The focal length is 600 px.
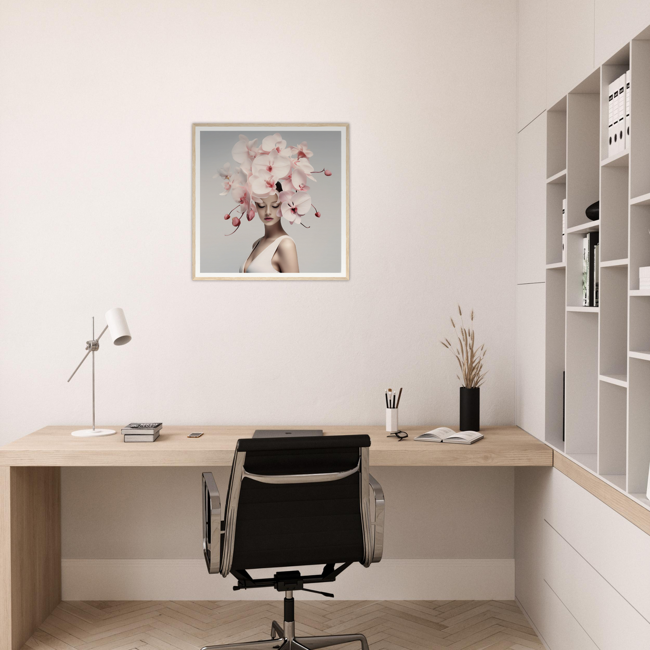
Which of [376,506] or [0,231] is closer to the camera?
[376,506]

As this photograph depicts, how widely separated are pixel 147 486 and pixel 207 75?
2.04 meters

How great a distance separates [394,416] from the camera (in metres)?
2.74

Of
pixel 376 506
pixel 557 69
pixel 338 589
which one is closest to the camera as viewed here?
pixel 376 506

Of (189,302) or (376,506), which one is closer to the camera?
(376,506)

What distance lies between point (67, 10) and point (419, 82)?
1752 mm

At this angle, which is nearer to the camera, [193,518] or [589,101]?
[589,101]

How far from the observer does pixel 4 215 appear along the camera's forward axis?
2.94 meters

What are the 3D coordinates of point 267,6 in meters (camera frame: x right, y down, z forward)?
(-0.28, -1.55, 2.92)

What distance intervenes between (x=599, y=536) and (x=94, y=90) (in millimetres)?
2899

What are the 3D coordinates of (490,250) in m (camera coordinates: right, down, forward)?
(0.81, -0.37, 2.94)

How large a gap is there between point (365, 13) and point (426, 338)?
1.61 m

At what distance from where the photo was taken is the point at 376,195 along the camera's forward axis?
294 centimetres

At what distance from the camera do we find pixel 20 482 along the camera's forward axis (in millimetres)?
2512

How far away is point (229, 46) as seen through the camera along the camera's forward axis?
9.58 ft

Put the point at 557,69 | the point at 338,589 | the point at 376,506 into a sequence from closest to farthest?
1. the point at 376,506
2. the point at 557,69
3. the point at 338,589

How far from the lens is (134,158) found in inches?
115

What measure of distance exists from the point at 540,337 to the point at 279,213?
135cm

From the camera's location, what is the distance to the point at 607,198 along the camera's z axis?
1.98 meters

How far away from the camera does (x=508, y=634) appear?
2.57 meters

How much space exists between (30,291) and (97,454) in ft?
3.29

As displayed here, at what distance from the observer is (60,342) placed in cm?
295

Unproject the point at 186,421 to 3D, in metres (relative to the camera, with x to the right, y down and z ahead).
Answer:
(-0.68, 0.47, 2.95)
